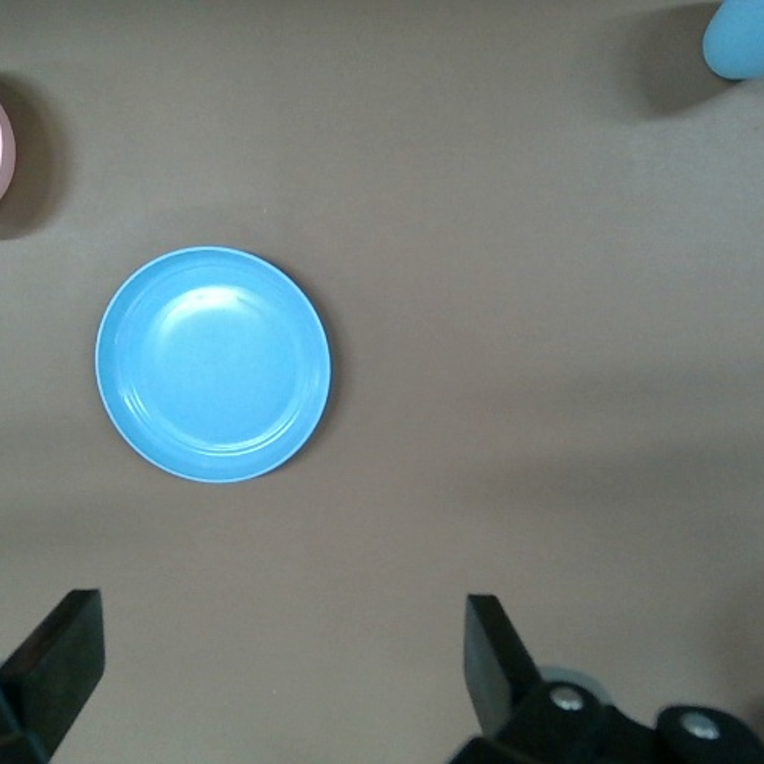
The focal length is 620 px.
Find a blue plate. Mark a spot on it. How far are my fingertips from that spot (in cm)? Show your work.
Where the fingertips would meet: at (289, 608), depth ≈ 16.4 cm
Blue plate: at (215, 362), depth ≈ 53.0 cm
Ahead = object depth − fingertip depth = 53.0 − 16.4 = 36.6 cm
Right of the fingertips ≈ -8.8 cm
Down from the fingertips ≈ -7.9 cm
Straight-line distance = √(ahead² + right² + down²) = √(36.6² + (-8.8)² + (-7.9)²) = 38.5 cm
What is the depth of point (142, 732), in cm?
60.7
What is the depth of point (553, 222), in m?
0.493
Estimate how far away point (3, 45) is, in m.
0.500
